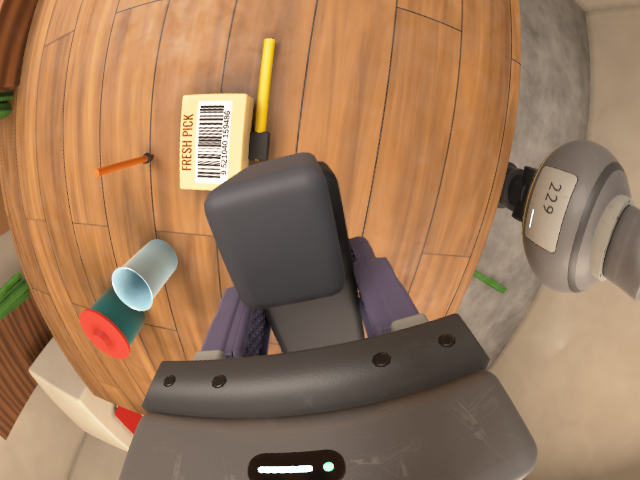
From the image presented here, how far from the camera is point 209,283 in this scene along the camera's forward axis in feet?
1.41

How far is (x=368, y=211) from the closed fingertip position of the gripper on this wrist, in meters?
0.26

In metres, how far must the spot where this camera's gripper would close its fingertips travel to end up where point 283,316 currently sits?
0.04

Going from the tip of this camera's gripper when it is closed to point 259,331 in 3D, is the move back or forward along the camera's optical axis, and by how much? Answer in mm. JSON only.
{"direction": "back", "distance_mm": 37}

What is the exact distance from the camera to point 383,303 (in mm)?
88

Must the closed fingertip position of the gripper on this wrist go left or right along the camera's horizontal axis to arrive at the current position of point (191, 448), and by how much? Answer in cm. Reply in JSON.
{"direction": "left", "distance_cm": 2.2}

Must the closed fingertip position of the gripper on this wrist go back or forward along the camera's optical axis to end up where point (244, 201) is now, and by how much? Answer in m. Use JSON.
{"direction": "back", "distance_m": 0.086}

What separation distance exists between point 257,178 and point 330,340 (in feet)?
0.33

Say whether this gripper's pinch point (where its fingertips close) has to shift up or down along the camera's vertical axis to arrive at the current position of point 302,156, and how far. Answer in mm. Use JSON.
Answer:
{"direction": "up", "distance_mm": 49}

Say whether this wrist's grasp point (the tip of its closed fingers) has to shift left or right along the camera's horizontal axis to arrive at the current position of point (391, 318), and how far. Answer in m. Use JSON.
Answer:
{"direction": "right", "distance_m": 0.031}

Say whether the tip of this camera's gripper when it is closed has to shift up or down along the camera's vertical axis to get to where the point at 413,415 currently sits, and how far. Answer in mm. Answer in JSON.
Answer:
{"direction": "down", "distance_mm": 18}

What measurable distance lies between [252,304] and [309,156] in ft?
0.19

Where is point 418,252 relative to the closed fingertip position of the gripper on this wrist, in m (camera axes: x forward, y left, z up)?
(0.280, -0.185, -0.006)

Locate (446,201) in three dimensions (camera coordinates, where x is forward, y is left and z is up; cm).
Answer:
(39.5, -21.9, 6.7)

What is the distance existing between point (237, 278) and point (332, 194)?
0.05 meters

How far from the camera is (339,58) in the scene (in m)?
0.29

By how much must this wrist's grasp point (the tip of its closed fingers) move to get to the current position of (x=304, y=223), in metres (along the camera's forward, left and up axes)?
(-0.083, -0.003, 0.021)

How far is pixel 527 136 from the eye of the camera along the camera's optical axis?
107.8 centimetres

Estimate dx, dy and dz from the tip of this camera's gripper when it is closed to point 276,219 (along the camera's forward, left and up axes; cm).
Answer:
(-8.4, 0.5, 2.3)

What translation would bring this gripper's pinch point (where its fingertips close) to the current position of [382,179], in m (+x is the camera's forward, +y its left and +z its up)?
(0.222, -0.104, 0.110)
